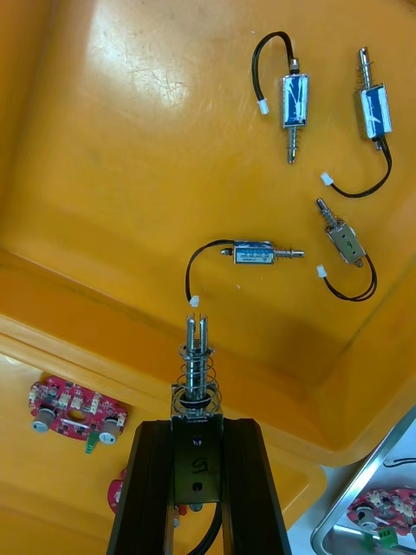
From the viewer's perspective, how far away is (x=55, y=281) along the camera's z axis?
0.896ft

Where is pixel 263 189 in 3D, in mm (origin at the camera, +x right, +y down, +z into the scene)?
(45, -57, 244)

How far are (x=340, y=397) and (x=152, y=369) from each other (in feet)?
0.510

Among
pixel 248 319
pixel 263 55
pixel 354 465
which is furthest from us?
pixel 354 465

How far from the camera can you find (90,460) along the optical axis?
1.148 ft

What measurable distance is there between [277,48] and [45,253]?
8.72 inches

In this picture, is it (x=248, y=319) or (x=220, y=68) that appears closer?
(x=220, y=68)

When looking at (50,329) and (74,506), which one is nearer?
(50,329)

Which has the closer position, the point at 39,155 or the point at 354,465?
the point at 39,155

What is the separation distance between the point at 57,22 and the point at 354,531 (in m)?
0.538

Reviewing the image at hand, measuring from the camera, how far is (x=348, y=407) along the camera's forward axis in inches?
10.30

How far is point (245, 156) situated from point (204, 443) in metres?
0.193

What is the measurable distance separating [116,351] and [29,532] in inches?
12.19

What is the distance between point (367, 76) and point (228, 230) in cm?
13.1

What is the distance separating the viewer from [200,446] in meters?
0.094

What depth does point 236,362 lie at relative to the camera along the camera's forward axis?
0.961ft

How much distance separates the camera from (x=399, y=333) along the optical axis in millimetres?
247

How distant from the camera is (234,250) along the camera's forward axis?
25.0 centimetres

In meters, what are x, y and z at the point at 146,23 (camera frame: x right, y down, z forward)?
(-0.033, -0.153, 0.210)

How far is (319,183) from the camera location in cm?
24.1

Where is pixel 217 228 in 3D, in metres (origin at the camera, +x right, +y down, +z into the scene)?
(0.014, -0.030, 0.256)

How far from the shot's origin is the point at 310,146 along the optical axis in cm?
23.2

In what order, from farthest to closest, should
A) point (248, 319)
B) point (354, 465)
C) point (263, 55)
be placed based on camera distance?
point (354, 465) > point (248, 319) > point (263, 55)
